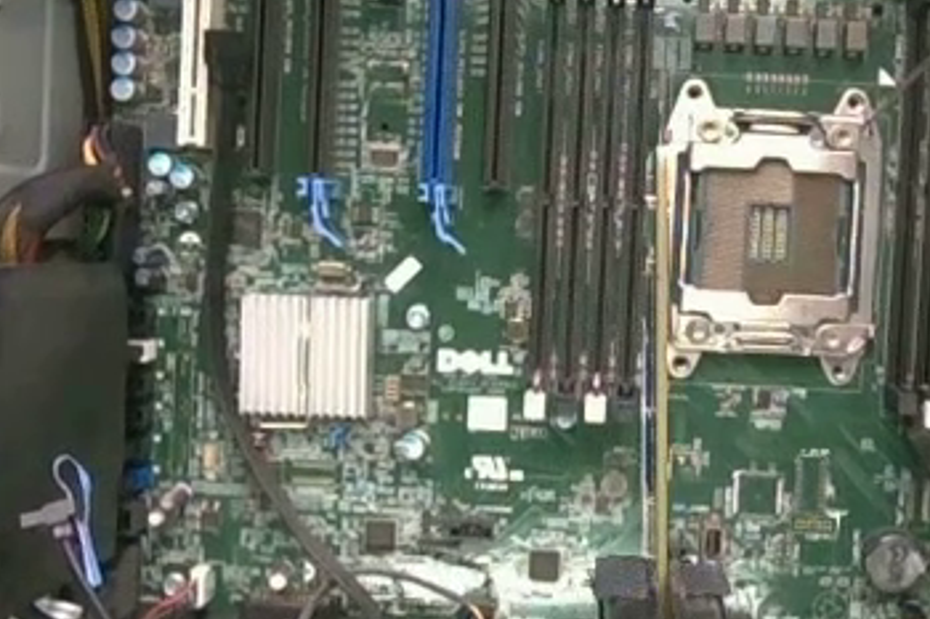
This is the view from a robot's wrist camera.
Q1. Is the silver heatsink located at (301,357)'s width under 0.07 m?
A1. Yes.

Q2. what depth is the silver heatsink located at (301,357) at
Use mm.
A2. Approximately 359 mm.

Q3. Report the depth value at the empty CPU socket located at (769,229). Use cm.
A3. Somewhere near 36.4 cm.

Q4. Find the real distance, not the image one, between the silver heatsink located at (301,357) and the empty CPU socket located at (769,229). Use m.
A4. Roughly 0.167 m in a straight line.

